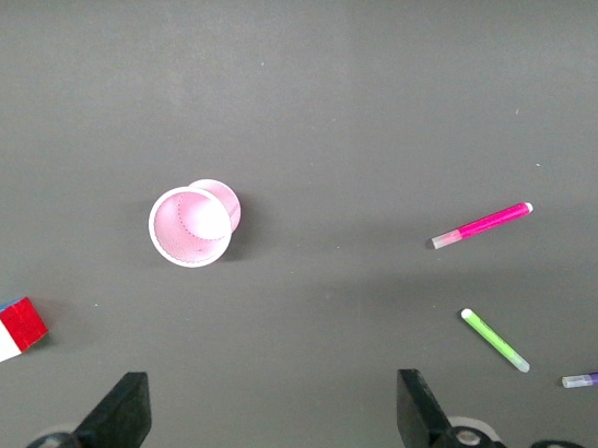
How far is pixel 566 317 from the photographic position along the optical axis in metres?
0.585

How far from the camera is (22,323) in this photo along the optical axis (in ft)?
1.841

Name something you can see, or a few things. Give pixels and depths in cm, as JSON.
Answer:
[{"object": "colour cube", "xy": [1, 332], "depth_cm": 53.4}, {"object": "pink cup", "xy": [194, 226], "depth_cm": 55.3}, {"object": "pink marker", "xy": [481, 224], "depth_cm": 55.0}]

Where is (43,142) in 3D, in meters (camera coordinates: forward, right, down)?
(0.537, -0.323, -0.103)

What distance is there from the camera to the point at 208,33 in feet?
1.664

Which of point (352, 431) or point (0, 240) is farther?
point (352, 431)

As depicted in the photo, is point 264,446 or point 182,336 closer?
point 182,336

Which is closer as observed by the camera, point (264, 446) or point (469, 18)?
point (469, 18)

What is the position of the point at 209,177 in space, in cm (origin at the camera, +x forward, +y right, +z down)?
(54.5, -11.5, -5.9)

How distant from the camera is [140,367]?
0.609 metres

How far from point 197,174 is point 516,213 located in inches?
16.33

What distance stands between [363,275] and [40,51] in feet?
1.601

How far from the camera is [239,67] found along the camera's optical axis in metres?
0.515

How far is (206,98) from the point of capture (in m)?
0.524

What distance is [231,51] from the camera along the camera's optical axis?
1.678 ft

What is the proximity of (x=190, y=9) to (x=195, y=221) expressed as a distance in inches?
9.95

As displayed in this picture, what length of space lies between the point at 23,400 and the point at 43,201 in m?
0.312

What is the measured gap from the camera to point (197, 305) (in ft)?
1.920
